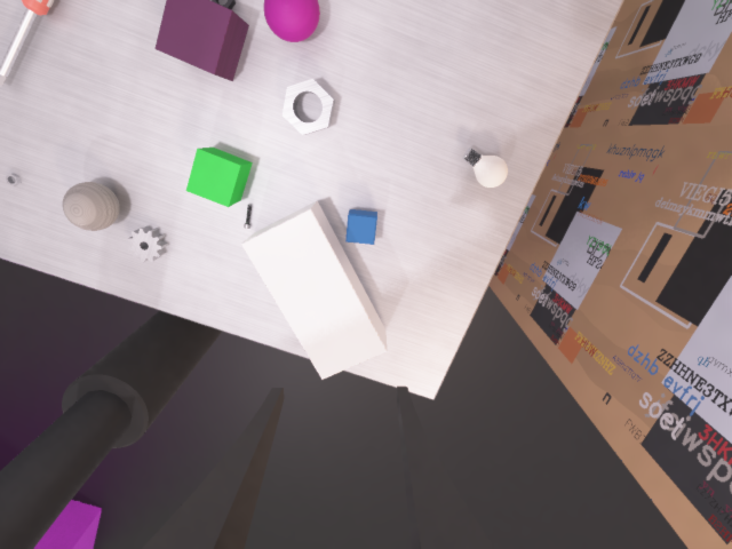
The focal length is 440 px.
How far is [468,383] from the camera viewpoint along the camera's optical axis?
1479mm

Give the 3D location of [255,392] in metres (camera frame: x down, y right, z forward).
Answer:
(0.406, -0.379, 1.504)

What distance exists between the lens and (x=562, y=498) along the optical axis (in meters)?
1.620

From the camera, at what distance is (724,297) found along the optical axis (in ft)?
1.487

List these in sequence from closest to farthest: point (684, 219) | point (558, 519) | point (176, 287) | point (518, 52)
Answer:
point (518, 52)
point (176, 287)
point (684, 219)
point (558, 519)

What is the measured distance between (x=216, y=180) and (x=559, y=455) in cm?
162.2

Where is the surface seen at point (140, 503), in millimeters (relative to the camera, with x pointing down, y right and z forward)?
(870, -857, 1661)

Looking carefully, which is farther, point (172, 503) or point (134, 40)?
point (172, 503)

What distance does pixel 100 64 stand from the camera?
0.371 meters

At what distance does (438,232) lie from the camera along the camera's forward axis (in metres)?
0.410

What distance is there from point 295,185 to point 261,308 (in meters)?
0.127

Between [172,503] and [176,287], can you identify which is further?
[172,503]

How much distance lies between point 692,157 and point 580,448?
129.6 cm

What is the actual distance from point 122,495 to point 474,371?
1.388 metres

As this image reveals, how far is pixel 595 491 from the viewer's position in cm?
160.8

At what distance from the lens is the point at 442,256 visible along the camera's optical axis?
0.418 m

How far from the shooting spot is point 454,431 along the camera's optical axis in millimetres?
1539
